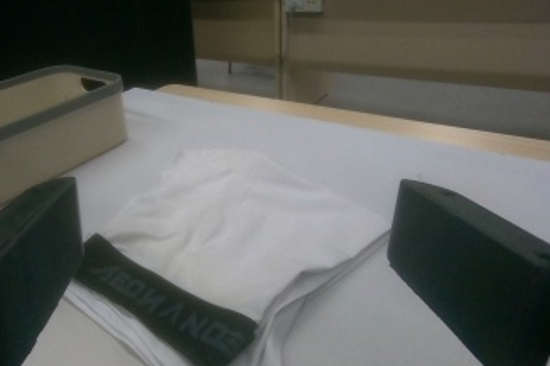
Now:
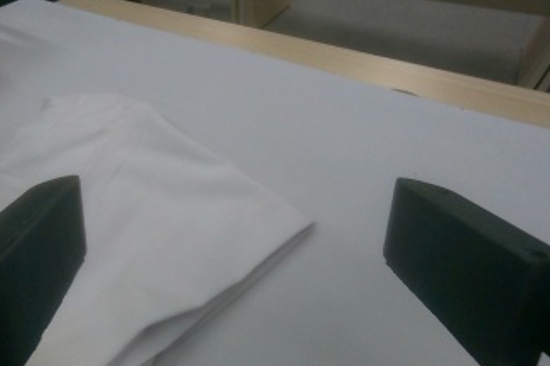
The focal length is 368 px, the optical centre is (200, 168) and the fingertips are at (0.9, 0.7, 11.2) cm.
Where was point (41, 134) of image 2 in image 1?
[182, 174]
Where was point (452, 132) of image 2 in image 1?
[497, 169]
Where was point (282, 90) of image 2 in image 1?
[353, 143]
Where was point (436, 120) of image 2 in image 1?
[482, 162]
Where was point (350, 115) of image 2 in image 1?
[410, 159]
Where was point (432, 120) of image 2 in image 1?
[479, 162]
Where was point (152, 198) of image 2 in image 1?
[276, 211]
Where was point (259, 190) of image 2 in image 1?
[352, 206]
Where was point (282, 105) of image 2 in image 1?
[355, 153]
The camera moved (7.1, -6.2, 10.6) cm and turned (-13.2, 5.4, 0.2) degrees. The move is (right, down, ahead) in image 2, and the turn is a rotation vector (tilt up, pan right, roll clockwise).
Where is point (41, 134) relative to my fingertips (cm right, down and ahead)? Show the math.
Match in image 1: (182, 174)
Lens distortion: small
With the camera's turn undone = (182, 174) rotated by (13.2, -5.4, -0.2) degrees = (146, 88)
Parallax in x = 146 - 41 = 105 px
Pixels from centre = 146 - 200 = -54 px
Depth = (focal length * move right - pixels from centre * move ahead) / parallax = (368 * 7.1 - (-54) * 10.6) / 105 = (2612.8 - (-572.4)) / 105 = 3185.2 / 105 = 30.3 cm
Right of the camera = (x - centre x) * depth / focal length = (41 - 200) * 30.3 / 368 = -13.1 cm
Down from the camera = (y - centre y) * depth / focal length = (134 - 168) * 30.3 / 368 = -2.8 cm
From the fingertips = (right, down, depth) - fingertips = (-13.1, -2.8, 30.3) - (0.9, 0.7, 11.2) = (-14.0, -3.5, 19.1) cm
Between the fingers? no
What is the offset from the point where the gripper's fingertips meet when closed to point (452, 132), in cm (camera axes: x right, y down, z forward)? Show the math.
Match in image 1: (497, 169)
Lens distortion: small
With the camera's turn undone = (497, 169) rotated by (13.2, -5.4, -0.2) degrees = (450, 85)
Parallax in y = 85 - 132 = -47 px
Pixels from centre = 85 - 168 = -83 px
Depth = (focal length * move down - pixels from centre * move ahead) / parallax = (368 * (-6.2) - (-83) * 10.6) / (-47) = (-2281.6 - (-879.8)) / (-47) = -1401.8 / (-47) = 29.8 cm
Right of the camera ≈ 20.7 cm
Down from the camera ≈ -3.0 cm
From the fingertips = (right, down, depth) - fingertips = (20.7, -3.0, 29.8) - (0.9, 0.7, 11.2) = (19.8, -3.7, 18.6) cm
Between the fingers? no
